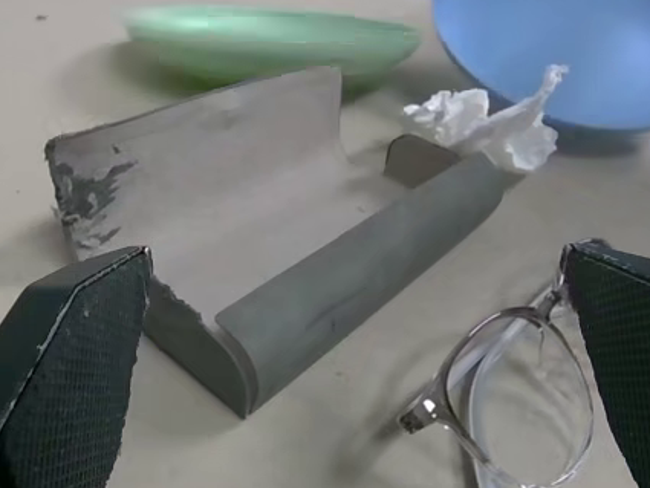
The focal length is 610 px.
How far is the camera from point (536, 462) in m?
0.161

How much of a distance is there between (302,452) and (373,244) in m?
0.076

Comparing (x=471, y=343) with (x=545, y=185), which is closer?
(x=471, y=343)

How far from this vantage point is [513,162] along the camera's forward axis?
11.57 inches

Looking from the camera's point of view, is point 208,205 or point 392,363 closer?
point 392,363

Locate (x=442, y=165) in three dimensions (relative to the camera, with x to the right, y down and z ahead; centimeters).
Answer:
(5.2, -3.5, 26.7)

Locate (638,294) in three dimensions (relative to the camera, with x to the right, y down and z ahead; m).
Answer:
(0.040, 0.006, 0.077)

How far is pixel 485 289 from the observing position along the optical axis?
22.2 cm

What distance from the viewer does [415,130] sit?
0.290 meters

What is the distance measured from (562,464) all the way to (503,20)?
0.305 m

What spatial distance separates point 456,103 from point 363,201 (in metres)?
0.073

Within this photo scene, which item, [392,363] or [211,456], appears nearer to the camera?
[211,456]

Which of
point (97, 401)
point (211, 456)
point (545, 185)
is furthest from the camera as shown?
point (545, 185)

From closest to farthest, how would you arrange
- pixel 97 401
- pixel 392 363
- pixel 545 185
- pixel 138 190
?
pixel 97 401 < pixel 392 363 < pixel 138 190 < pixel 545 185

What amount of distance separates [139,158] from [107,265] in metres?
0.146

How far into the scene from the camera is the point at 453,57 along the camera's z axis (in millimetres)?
363

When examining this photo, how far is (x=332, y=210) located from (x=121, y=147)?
0.090 metres

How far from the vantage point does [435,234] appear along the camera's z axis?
0.757ft

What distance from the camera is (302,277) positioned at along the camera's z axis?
0.603ft

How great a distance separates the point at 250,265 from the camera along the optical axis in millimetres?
219

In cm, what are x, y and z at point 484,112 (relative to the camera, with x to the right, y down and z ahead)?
(7.9, -6.5, 29.7)

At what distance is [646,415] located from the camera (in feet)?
0.259

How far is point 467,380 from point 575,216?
12.6 cm
